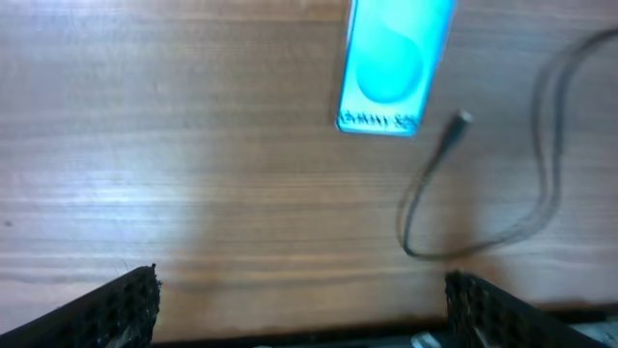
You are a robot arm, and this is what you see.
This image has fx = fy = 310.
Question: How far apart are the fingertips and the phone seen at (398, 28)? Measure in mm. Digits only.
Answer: 184

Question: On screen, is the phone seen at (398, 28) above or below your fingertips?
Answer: above

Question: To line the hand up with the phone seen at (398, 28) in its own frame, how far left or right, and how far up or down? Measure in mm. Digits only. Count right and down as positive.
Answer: 60, -69

